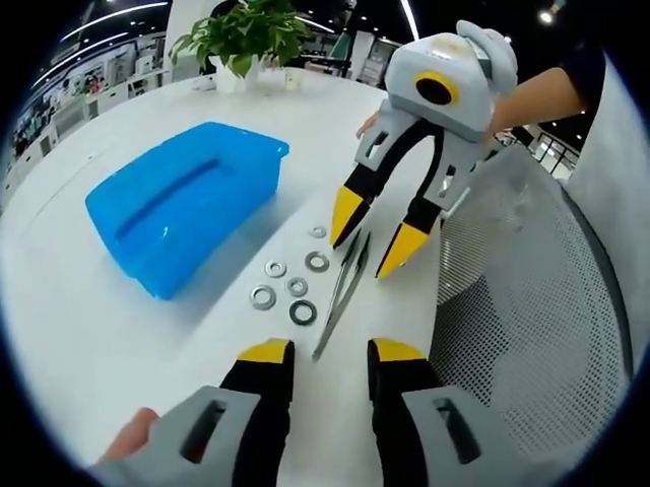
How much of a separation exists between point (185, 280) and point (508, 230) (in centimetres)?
33.1

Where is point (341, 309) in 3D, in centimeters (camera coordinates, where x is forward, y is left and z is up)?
(14.8, -0.9, -4.7)

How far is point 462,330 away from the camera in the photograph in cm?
17.5

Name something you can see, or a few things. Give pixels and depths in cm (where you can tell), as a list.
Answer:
- mesh chair [518,305]
- tweezers [340,289]: 15.9 cm

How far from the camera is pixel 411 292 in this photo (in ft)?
0.562

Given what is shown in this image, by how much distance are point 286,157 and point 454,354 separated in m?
0.303

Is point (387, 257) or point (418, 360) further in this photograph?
point (387, 257)

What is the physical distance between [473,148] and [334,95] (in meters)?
0.702

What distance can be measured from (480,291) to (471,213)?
120 mm

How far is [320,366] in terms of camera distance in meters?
0.119

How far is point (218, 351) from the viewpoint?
10.8 centimetres

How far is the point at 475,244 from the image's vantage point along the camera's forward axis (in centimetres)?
22.8

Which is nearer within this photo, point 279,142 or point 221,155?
point 279,142

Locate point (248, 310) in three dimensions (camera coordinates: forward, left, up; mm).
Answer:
(131, 54, -44)

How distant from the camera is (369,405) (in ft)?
0.348

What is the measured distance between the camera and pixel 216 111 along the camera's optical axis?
0.352 m

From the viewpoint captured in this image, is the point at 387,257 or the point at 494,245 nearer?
the point at 387,257

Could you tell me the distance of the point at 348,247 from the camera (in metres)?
0.188
